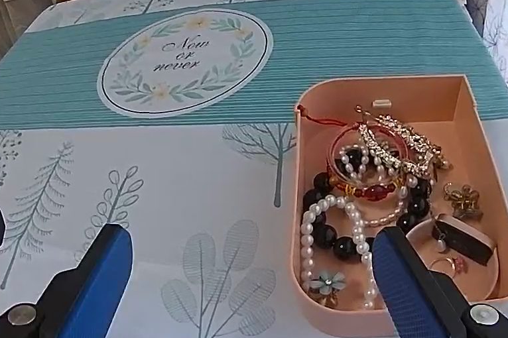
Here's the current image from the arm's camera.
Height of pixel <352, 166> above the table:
0.017 m
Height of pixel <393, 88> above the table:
0.040 m
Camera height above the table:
0.241 m
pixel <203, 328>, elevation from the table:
0.000 m
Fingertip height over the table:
0.125 m
